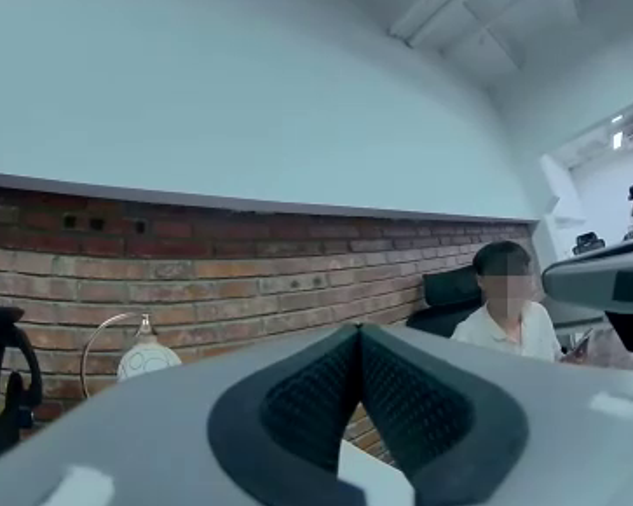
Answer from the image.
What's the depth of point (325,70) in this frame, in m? 0.977 metres, roughly.
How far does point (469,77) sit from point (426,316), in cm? Straight line: 273.2 centimetres.
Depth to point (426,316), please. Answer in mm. Around 1071 millimetres.
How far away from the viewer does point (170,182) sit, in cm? It's 61.3 centimetres away.
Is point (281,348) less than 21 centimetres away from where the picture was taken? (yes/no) Yes
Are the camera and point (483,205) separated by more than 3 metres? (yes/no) No
